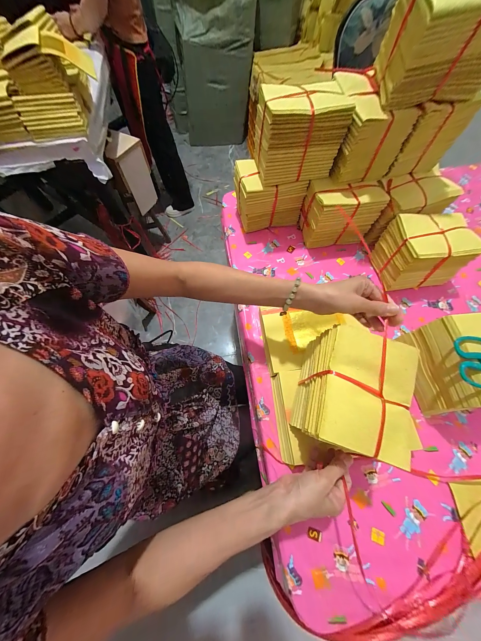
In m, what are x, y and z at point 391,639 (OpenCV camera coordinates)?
(0.216, 0.455, 0.296)

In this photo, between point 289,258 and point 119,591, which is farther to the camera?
point 289,258

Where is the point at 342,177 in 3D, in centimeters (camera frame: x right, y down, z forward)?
(23.8, -33.5, 48.2)

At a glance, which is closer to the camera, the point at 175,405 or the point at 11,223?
the point at 11,223

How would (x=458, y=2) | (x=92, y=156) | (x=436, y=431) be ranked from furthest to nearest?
(x=92, y=156), (x=436, y=431), (x=458, y=2)

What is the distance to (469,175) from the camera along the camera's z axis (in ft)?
2.33

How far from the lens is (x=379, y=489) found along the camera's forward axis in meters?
0.38

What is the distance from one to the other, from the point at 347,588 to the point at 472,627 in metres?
0.18

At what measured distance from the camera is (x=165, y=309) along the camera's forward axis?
1345mm

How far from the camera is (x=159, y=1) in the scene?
4.905 ft

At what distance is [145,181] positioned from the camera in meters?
1.18

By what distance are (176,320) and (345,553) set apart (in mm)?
1208

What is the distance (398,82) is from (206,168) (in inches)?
77.33

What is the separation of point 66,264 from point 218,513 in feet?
1.23

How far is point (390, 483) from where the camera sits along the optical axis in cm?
38.2

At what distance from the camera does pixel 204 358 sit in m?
0.65

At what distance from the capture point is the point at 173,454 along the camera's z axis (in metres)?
0.42

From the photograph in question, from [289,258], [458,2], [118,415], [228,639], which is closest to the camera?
[118,415]

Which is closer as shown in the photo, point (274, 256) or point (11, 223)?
point (11, 223)

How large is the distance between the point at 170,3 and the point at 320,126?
7.937ft

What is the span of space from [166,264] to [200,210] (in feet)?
5.16

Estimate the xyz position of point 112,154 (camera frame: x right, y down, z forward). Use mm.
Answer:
(-666, -864, 1071)

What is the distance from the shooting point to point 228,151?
78.06 inches
